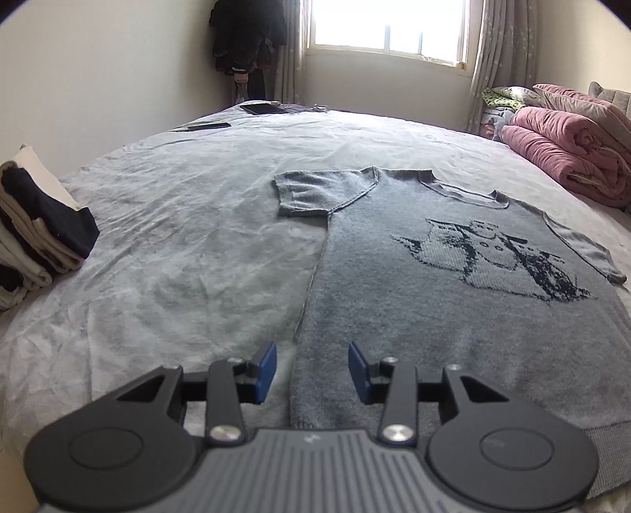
Which is at less depth: the spot at pixel 411,92 or the spot at pixel 191,219?
a: the spot at pixel 411,92 b: the spot at pixel 191,219
-> b
Given the spot at pixel 363,200 and the grey bed cover at 189,245, return the one closer to the camera.
a: the grey bed cover at 189,245 b: the spot at pixel 363,200
-> a
Compare the depth of the spot at pixel 523,148 and the spot at pixel 191,88. Which is farther?
a: the spot at pixel 523,148 b: the spot at pixel 191,88
-> b
